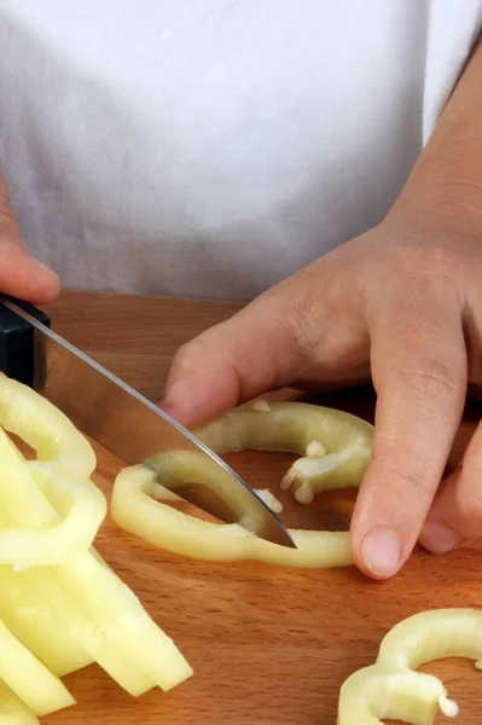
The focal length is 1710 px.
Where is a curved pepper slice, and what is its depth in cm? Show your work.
Pixel: (239, 434)
Edge pixels: (116, 521), (370, 448)
Size in the image = √((370 - 116)² + (521 - 448)²) = 264 px
Real size ≈ 6.8 cm
Depth = focal length · real size / size in the image = 1710 · 6.8 / 264 = 44.0 cm
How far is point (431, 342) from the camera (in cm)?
44.6
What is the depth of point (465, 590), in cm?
42.1
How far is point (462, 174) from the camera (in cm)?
49.8
